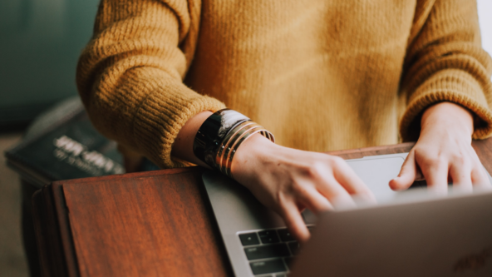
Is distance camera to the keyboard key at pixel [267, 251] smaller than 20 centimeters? Nope
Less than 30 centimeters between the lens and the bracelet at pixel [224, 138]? Nope
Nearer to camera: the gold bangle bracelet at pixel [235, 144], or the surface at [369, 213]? The surface at [369, 213]
